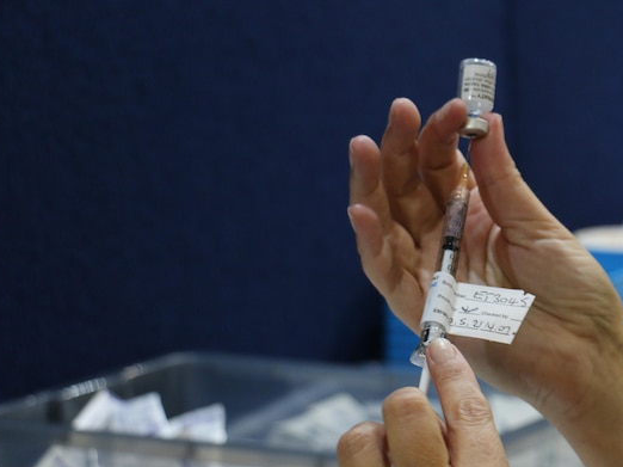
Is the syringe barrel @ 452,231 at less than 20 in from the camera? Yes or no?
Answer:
No.
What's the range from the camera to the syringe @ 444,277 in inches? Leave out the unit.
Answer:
33.9
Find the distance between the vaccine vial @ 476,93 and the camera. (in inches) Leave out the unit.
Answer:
35.0
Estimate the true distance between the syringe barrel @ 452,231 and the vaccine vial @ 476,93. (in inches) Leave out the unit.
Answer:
2.6
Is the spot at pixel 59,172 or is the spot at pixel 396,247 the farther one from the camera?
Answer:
spot at pixel 59,172
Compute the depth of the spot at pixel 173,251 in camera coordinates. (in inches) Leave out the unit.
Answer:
48.7
